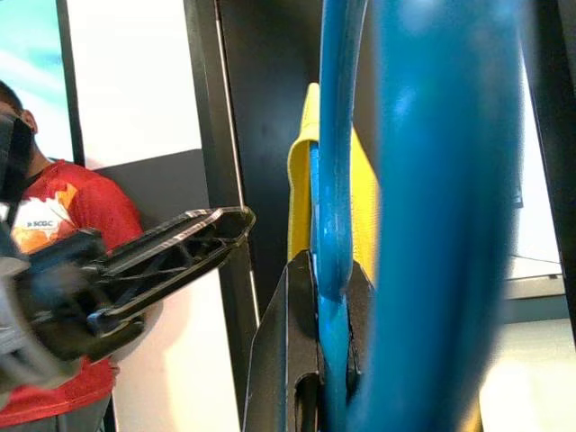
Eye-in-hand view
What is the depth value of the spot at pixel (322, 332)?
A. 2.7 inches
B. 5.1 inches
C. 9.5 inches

A

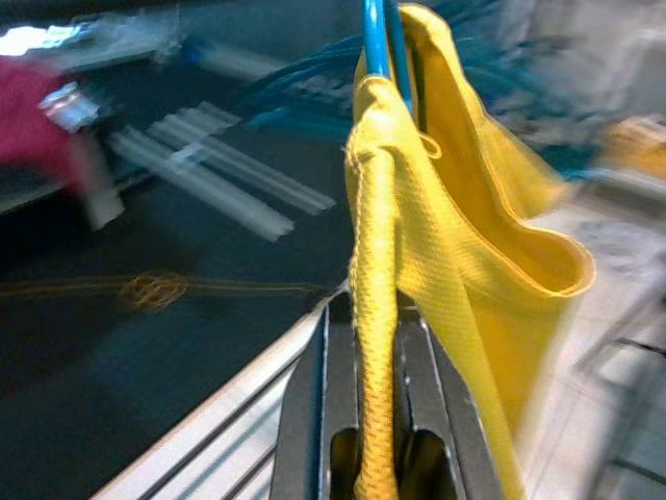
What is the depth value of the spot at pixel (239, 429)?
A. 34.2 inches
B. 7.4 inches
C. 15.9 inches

A

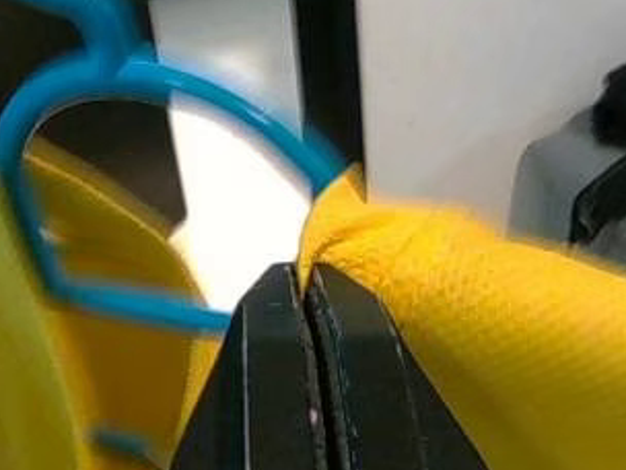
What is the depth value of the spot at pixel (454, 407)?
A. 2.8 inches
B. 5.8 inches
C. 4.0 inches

C

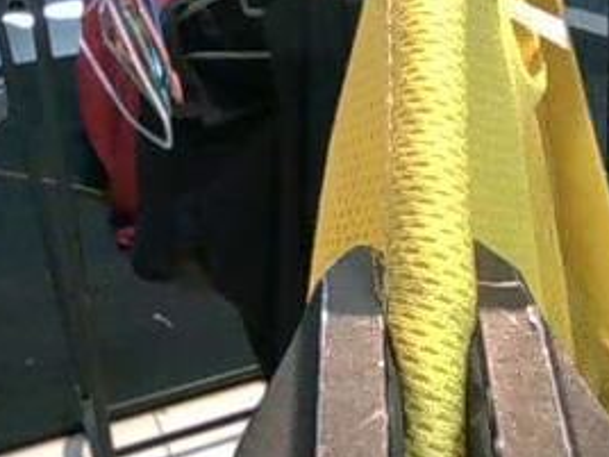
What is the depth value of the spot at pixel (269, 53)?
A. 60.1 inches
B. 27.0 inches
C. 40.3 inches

C

